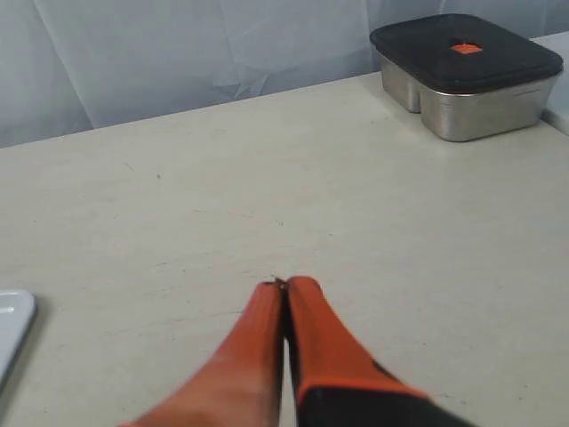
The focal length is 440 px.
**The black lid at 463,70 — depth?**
Roughly 447 millimetres.

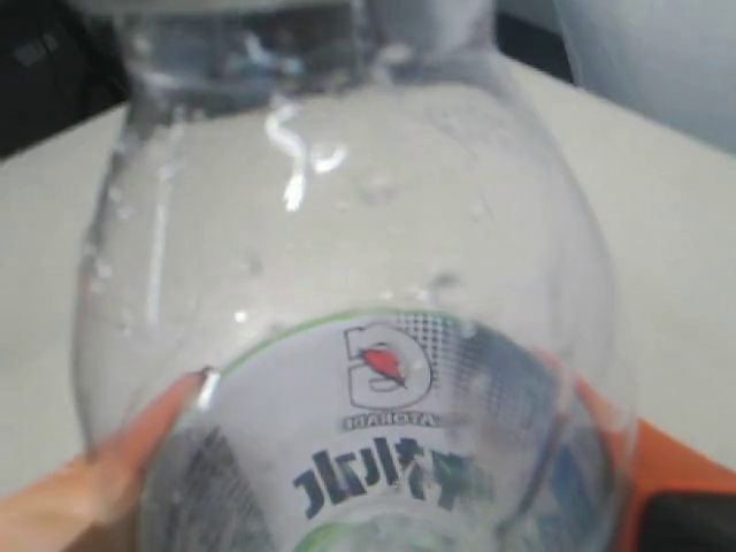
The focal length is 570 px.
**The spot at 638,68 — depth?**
Roughly 578 millimetres.

